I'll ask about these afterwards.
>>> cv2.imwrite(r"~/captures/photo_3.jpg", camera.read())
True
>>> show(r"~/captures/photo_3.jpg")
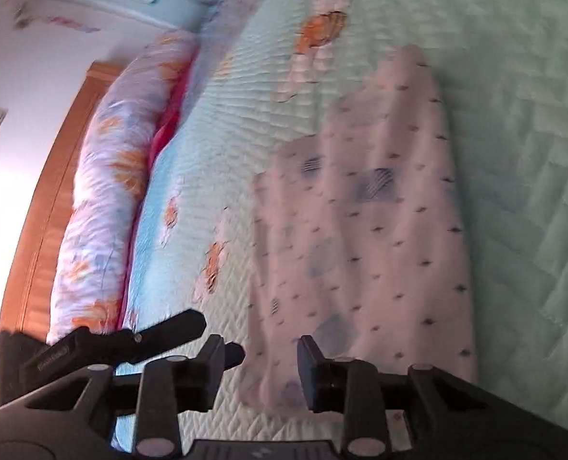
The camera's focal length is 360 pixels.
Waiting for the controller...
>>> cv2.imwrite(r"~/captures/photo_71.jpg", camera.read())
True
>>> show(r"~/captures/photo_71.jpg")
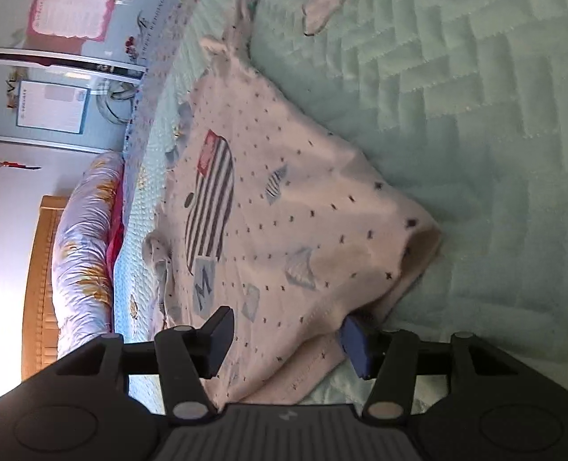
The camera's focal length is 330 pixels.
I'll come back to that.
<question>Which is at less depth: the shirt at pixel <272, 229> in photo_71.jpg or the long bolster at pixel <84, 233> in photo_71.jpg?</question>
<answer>shirt</answer>
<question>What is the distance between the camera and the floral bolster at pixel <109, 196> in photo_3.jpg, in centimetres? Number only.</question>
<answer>107.5</answer>
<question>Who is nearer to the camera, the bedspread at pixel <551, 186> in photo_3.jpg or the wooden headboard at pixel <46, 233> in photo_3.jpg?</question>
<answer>bedspread</answer>
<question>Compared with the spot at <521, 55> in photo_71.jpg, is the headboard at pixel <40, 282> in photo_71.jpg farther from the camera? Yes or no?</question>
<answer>Yes.</answer>
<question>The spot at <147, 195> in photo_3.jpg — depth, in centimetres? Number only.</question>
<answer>114.8</answer>
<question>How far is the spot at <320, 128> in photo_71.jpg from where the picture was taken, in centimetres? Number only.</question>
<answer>19.5</answer>
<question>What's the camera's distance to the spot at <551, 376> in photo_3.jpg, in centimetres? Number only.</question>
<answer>10.4</answer>
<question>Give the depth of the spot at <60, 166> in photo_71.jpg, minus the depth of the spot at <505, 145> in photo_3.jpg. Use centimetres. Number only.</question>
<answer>195.3</answer>
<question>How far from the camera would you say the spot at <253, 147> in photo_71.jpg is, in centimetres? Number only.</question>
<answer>27.6</answer>
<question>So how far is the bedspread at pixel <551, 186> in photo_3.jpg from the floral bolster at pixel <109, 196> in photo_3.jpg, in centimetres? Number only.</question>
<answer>117.4</answer>
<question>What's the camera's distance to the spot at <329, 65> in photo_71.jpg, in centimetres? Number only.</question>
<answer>20.0</answer>
